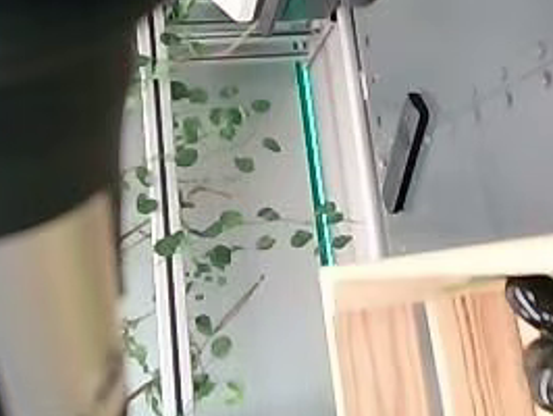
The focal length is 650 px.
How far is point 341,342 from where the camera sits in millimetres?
372

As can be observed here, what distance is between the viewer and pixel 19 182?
0.212ft

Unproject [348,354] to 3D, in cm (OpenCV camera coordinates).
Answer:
(3.9, 7.9, 37.3)

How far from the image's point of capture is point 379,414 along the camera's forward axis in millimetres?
376

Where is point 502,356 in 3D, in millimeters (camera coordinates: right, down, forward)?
(132, 86, 400)

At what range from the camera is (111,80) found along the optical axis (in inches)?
2.58

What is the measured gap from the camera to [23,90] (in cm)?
6.0

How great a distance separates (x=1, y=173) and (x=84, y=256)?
0.015 meters

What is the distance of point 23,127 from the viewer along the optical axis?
0.203ft

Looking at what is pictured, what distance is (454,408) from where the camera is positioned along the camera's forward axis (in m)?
0.392

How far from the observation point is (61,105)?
6.3 cm

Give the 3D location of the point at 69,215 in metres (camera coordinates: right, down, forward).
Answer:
(-0.022, 0.001, 0.070)

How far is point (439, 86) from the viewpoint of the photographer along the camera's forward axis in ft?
1.799
